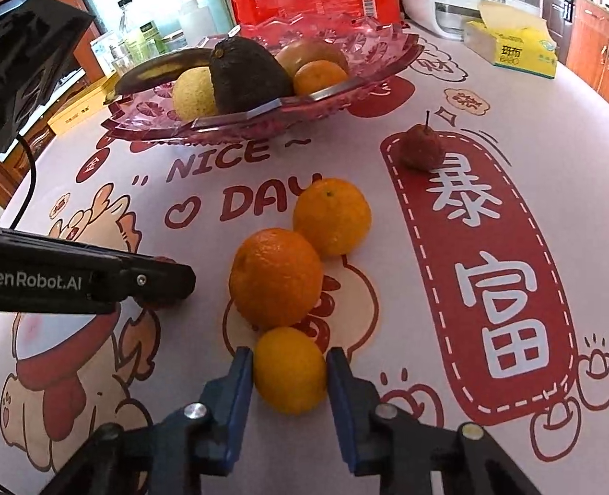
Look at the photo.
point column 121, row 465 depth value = 49 mm
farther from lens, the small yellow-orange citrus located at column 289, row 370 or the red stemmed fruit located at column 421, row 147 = the red stemmed fruit
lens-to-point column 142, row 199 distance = 223 mm
